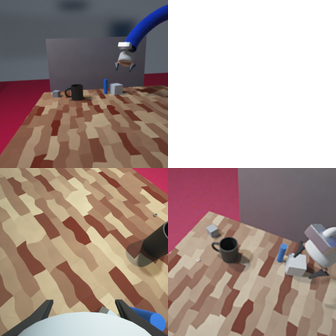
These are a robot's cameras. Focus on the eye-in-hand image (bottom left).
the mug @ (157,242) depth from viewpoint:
25.1 cm.
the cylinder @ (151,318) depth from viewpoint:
15.8 cm.
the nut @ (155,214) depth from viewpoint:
34.4 cm.
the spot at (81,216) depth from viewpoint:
33.0 cm.
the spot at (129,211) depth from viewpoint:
35.0 cm.
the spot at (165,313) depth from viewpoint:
24.3 cm.
